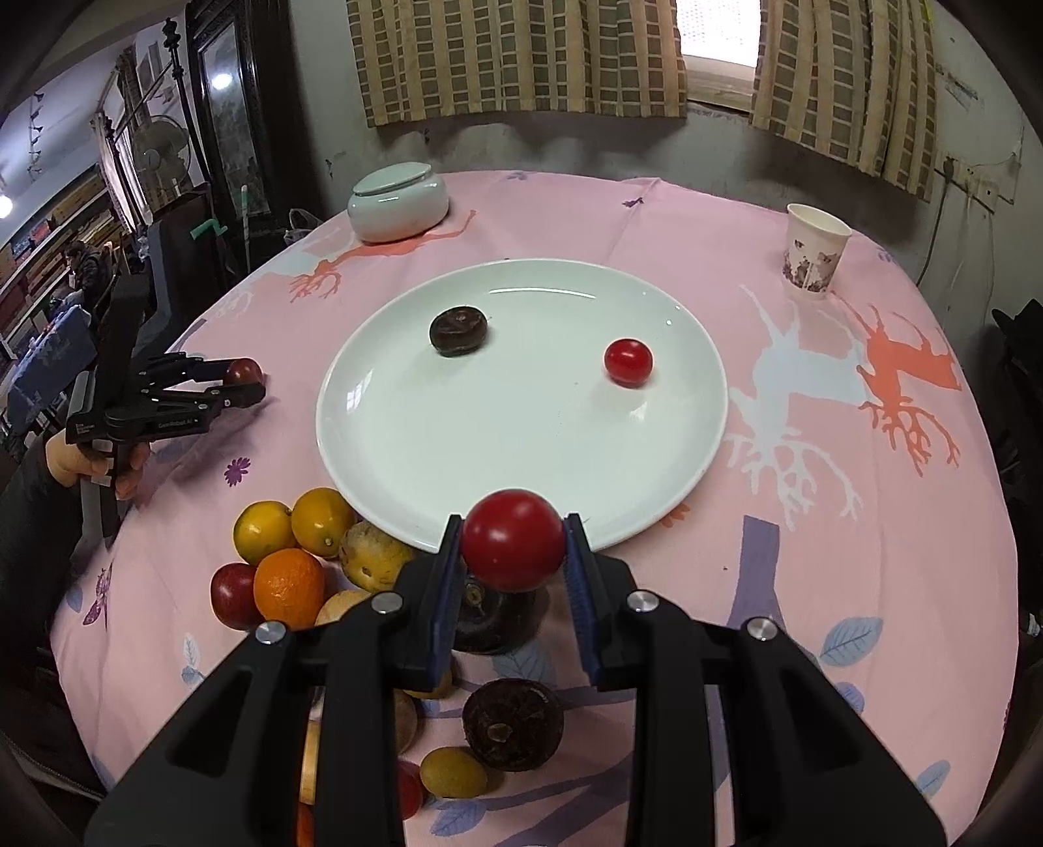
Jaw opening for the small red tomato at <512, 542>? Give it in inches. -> 1.1in.
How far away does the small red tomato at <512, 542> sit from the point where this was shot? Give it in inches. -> 3.9in.
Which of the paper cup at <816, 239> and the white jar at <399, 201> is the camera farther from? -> The white jar.
